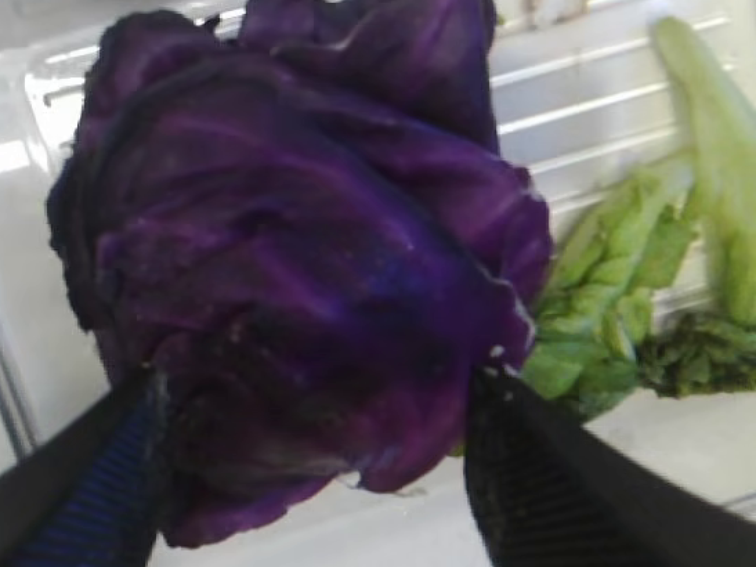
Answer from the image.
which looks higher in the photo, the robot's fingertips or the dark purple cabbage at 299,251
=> The dark purple cabbage at 299,251.
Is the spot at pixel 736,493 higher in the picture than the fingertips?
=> No.
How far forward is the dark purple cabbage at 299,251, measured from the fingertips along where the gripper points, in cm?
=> About 1.7 centimetres.
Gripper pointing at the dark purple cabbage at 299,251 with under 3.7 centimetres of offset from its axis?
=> Yes.
